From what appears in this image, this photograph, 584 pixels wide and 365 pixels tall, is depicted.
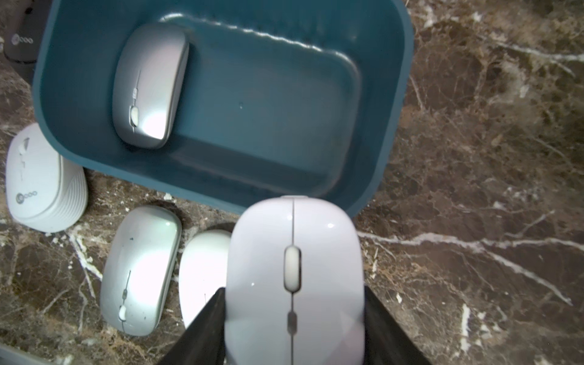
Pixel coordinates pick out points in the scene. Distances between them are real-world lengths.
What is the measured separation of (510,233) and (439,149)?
0.095 metres

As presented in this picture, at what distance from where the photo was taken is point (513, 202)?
18.6 cm

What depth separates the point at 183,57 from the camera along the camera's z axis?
0.608 feet

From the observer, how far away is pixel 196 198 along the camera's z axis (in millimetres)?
133

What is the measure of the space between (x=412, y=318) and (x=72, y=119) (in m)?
0.325

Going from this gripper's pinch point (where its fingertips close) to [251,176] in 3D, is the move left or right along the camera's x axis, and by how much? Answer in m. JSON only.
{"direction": "left", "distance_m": 0.037}

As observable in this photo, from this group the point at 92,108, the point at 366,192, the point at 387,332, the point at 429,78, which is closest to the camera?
the point at 387,332

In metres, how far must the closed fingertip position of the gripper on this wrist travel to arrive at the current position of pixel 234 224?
0.119

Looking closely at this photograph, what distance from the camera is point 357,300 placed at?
0.076m

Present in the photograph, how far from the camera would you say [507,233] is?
0.186 m

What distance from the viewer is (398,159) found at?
19.2cm

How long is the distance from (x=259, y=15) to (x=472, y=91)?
8.16 inches

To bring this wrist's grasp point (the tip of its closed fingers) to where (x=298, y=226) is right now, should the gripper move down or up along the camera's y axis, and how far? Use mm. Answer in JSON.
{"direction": "up", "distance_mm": 34}

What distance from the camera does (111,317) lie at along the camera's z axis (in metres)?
0.183

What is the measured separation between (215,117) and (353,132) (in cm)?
13.4

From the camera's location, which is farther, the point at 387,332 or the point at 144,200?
the point at 144,200

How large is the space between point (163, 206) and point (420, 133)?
258mm

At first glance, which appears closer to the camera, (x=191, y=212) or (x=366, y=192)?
(x=366, y=192)

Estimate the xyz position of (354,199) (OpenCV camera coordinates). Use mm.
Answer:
(42, 10, 133)

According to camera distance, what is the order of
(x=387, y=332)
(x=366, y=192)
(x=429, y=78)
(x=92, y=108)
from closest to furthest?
1. (x=387, y=332)
2. (x=366, y=192)
3. (x=92, y=108)
4. (x=429, y=78)

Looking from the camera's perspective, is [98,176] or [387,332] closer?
[387,332]

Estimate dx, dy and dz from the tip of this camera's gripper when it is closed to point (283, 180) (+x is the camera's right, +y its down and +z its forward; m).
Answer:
(-0.006, -0.053, 0.098)

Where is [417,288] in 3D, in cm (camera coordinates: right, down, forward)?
(11.9, 9.1, 18.9)

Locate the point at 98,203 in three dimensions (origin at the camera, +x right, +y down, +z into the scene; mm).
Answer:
(-195, 20, 208)

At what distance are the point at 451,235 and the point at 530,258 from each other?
71 millimetres

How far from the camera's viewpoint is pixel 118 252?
0.593ft

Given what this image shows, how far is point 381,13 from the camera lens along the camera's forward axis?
140mm
